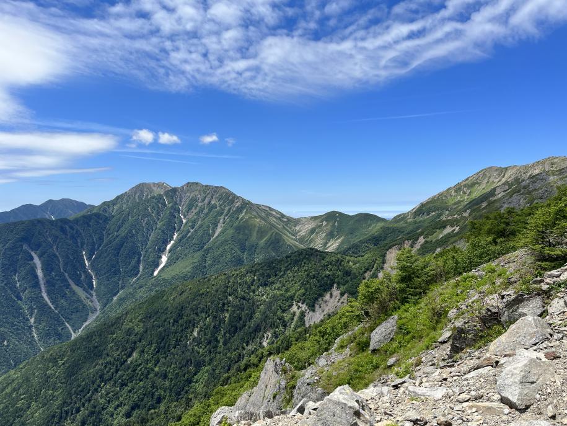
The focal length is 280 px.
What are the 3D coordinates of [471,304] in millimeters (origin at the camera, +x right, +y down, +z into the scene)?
(15223, 7385, 22922)

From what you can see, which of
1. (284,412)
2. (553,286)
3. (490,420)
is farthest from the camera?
(284,412)

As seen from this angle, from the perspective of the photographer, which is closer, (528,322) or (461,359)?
(528,322)

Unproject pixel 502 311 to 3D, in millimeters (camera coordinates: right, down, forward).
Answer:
(15414, 6943, 19922)

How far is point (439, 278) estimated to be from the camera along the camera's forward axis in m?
41.8

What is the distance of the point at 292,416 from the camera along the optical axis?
17.2m

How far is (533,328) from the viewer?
15.0 meters

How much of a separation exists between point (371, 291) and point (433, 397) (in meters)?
27.2

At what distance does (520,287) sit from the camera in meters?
20.3

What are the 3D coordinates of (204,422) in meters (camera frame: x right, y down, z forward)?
(-21.25, 56.12, 75.75)

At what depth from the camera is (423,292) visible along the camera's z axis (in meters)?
38.6

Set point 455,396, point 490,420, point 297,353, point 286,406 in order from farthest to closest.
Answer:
1. point 297,353
2. point 286,406
3. point 455,396
4. point 490,420

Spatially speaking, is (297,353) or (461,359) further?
(297,353)

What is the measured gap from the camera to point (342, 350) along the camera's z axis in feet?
131

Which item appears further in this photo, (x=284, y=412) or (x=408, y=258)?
(x=408, y=258)

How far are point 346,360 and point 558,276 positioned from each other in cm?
2376

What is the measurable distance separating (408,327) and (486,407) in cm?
1934

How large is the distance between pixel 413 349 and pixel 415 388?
35.6ft

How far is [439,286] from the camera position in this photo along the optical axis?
36344 mm

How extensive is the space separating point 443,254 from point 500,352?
158 feet

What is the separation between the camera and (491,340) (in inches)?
738

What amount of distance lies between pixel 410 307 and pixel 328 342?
71.1 ft

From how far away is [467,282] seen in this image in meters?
30.3
